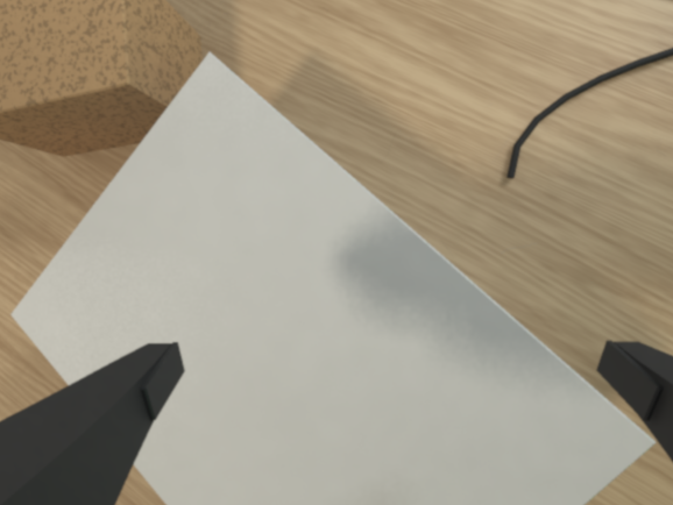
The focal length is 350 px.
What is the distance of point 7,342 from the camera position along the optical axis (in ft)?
0.875

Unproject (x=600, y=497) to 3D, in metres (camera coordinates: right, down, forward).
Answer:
(0.139, 0.129, 0.183)

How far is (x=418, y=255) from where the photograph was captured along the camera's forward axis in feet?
0.447

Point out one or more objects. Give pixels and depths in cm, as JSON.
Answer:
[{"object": "box", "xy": [312, 341], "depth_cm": 14.5}]

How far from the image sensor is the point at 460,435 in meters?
0.133

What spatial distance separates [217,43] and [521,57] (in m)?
0.189

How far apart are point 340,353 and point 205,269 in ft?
0.230

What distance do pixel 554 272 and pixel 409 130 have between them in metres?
0.113

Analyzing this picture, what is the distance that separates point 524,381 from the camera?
128 millimetres

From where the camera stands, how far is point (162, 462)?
0.526 feet

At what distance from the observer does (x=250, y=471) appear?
0.151m

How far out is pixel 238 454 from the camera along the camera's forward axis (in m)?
0.153

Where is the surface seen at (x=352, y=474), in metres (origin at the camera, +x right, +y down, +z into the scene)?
(0.007, 0.090, 0.142)

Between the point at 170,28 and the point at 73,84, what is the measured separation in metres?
0.064

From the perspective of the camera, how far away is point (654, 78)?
0.581ft

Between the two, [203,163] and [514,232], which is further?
[514,232]

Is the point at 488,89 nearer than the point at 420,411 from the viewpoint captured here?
No

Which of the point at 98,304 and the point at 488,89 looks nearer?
the point at 98,304
